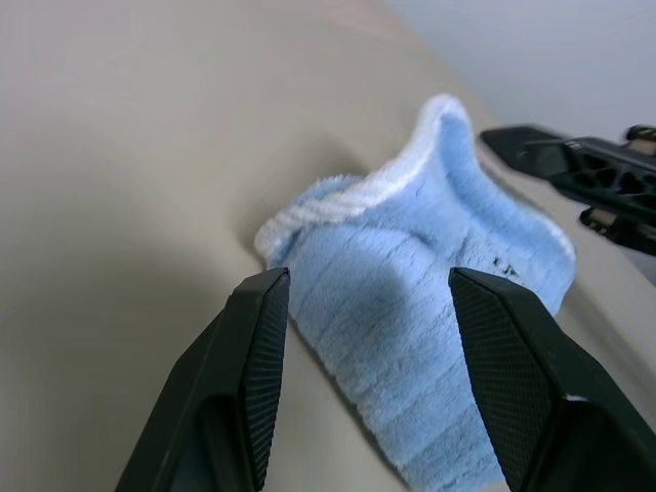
* **direct distance the spot at pixel [433, 347]–the towel at [409, 309] (inches):** 0.6
* **estimated depth of the towel at [409, 309] (inches):** 5.5
* **nearer to lens (the spot at pixel [595, 368] / the spot at pixel [443, 227]):** spot at pixel [595, 368]
* **camera range to the spot at pixel [249, 290] (inches):** 3.2
* **the spot at pixel [350, 443] depth (from camera) (inches):** 5.8
* **the spot at pixel [164, 403] depth estimate (inches):** 2.4
